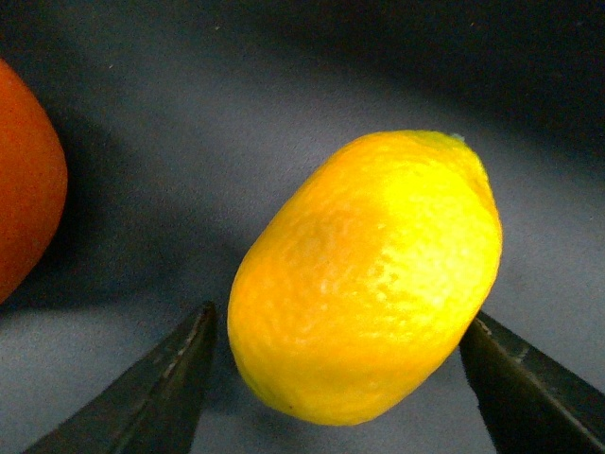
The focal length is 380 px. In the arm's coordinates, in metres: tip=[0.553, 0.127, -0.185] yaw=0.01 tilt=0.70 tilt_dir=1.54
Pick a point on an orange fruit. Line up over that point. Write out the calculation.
Orange fruit: at (24, 181)
Where the gripper would land: (332, 316)
Offset right in the picture ≈ -0.076 m
Offset up in the picture ≈ 0.031 m
Picture right, in the arm's axes = (cos(yaw), sin(yaw)) = (cos(0.01), sin(0.01)) = (1.000, 0.010)
Picture up, in the arm's axes = (-sin(yaw), cos(yaw)) = (-0.010, 1.000)
Move = offset right · picture right + offset up · picture up = -0.076 · (1.000, 0.010) + 0.031 · (-0.010, 1.000) = (-0.076, 0.030) m
New position = tip + move = (0.553, 0.127) + (-0.076, 0.030) = (0.477, 0.157) m
Length of the move = √((-0.076)² + 0.030²) = 0.082 m
Already lined up (within 0.02 m)? 0.082 ≥ 0.02, so no
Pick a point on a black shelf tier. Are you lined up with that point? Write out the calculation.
Black shelf tier: at (285, 85)
Where the gripper would land: (332, 316)
Offset right in the picture ≈ -0.014 m
Offset up in the picture ≈ 0.076 m
Picture right, in the arm's axes = (cos(yaw), sin(yaw)) = (cos(0.01), sin(0.01)) = (1.000, 0.010)
Picture up, in the arm's axes = (-sin(yaw), cos(yaw)) = (-0.010, 1.000)
Move = offset right · picture right + offset up · picture up = -0.014 · (1.000, 0.010) + 0.076 · (-0.010, 1.000) = (-0.015, 0.076) m
New position = tip + move = (0.553, 0.127) + (-0.015, 0.076) = (0.538, 0.203) m
Length of the move = √((-0.015)² + 0.076²) = 0.077 m
Lined up (within 0.02 m)? 0.077 ≥ 0.02, so no
